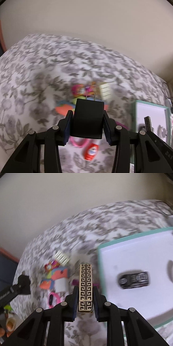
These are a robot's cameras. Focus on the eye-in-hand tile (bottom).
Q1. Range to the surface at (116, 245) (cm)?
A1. around 22.3 centimetres

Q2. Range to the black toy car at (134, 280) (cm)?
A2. around 14.3 centimetres

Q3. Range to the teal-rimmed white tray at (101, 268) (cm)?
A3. around 19.3 centimetres

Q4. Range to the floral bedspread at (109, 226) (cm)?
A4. around 28.5 centimetres

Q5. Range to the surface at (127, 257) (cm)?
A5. around 20.2 centimetres

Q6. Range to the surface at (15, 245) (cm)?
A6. around 84.0 centimetres

